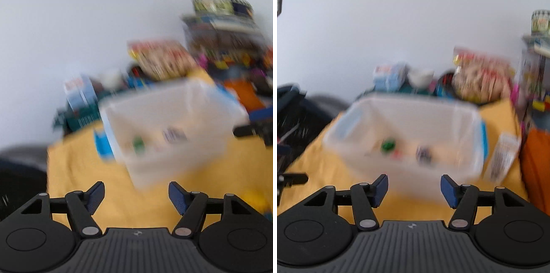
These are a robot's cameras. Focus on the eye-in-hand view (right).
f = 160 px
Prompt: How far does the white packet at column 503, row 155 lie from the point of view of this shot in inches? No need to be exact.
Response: The distance from the camera to the white packet at column 503, row 155 is 11 in.

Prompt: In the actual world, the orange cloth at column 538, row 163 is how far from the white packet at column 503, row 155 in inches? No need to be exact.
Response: The estimated distance from the white packet at column 503, row 155 to the orange cloth at column 538, row 163 is 5 in.

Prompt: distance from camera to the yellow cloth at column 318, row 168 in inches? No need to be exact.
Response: The camera depth at the yellow cloth at column 318, row 168 is 14 in.

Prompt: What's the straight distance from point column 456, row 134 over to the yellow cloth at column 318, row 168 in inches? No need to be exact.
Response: The distance of point column 456, row 134 from the yellow cloth at column 318, row 168 is about 14 in.

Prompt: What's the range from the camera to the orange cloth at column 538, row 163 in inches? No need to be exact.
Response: Along the camera's viewing axis, the orange cloth at column 538, row 163 is 11 in out.

